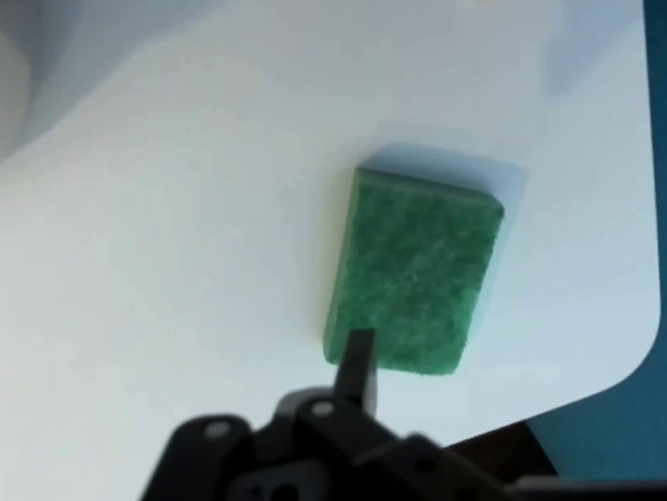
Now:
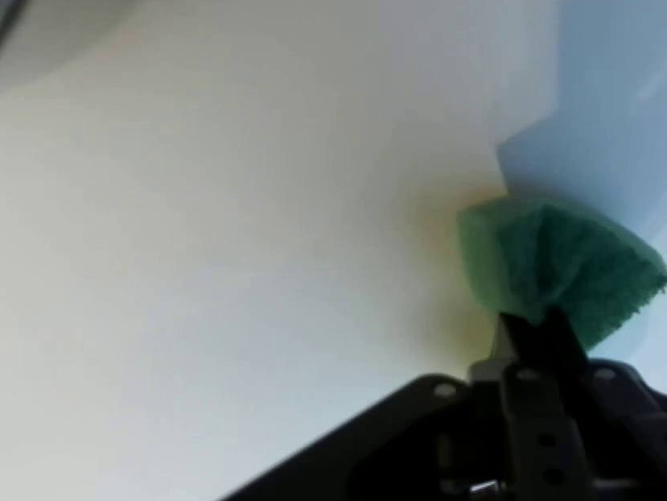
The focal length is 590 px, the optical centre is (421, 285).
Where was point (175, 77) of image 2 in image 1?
[13, 210]
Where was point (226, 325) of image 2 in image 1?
[58, 378]
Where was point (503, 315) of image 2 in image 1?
on the gripper
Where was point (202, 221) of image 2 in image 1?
[36, 304]
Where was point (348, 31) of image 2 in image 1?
[137, 183]
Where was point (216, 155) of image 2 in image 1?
[45, 259]
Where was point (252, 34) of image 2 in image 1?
[67, 183]
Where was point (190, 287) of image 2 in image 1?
[28, 350]
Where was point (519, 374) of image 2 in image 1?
on the gripper
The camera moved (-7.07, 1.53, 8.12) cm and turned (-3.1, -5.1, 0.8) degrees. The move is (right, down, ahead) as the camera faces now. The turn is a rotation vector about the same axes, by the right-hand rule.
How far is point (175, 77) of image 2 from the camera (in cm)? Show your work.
Same point in image 1: (13, 210)
Lens distortion: small
Corrected for the turn = (13, 210) rotated by (3.1, 5.1, -0.8) degrees = (82, 187)
Shift in y = 187 − 77 = 110 px
Pixels from centre = 187 − 285 = -98 px
Depth = (focal length × move down − pixels from centre × move ahead) / shift = (590 × 1.53 − (-98) × 8.12) / 110 = (902.7 − (-795.76)) / 110 = 1698.46 / 110 = 15.4 cm
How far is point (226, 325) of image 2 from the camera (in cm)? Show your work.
Same point in image 1: (58, 378)
Lens distortion: small
Corrected for the turn = (58, 378) rotated by (3.1, 5.1, -0.8) degrees = (130, 346)
Shift in x = 130 − 226 = -96 px
Pixels from centre = 130 − 421 = -291 px
Depth = (focal length × move right − pixels from centre × move ahead) / shift = (590 × (-7.07) − (-291) × 8.12) / (-96) = (-4171.3 − (-2362.92)) / (-96) = -1808.38 / (-96) = 18.8 cm
